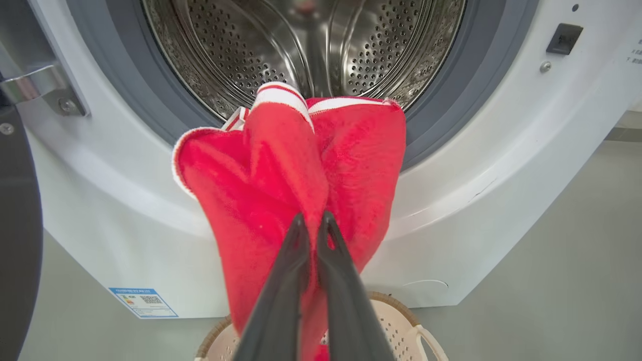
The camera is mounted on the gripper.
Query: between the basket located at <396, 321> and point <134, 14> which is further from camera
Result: The basket located at <396, 321>.
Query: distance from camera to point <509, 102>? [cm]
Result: 20.5 cm.
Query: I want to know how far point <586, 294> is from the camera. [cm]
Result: 46.5 cm.
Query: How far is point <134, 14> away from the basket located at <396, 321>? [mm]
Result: 427 mm.
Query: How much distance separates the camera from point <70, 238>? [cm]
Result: 24.0 cm.
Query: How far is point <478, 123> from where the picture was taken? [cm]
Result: 21.7 cm.
